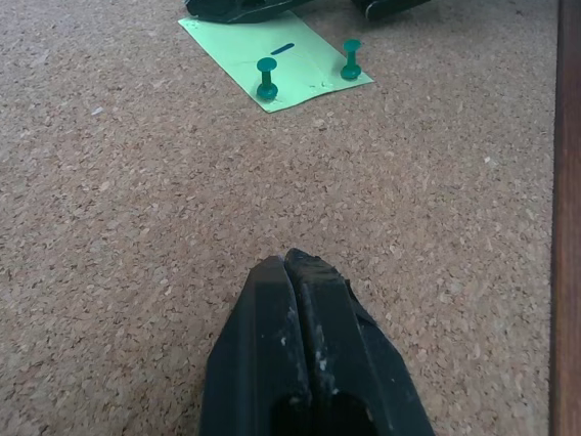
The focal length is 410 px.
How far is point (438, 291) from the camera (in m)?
0.105
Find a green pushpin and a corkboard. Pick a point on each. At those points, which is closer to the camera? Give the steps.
Green pushpin: pixel (268, 90), depth ≈ 14.5 cm
Corkboard: pixel (95, 241), depth ≈ 10.9 cm
Comparison: 10.9 < 14.5
Closer to the camera: corkboard
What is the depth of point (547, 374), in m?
0.094
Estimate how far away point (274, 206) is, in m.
0.119
